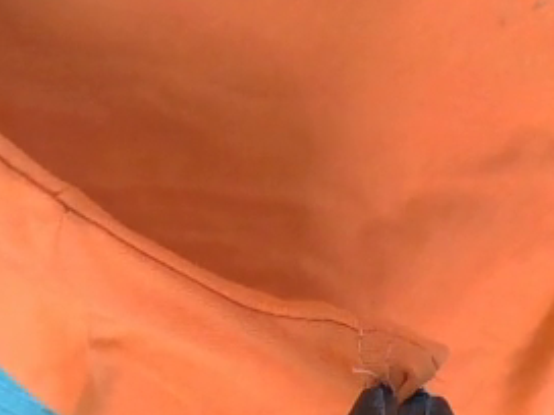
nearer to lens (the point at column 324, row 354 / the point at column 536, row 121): point at column 324, row 354
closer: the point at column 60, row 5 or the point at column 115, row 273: point at column 115, row 273
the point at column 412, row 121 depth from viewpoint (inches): 9.4
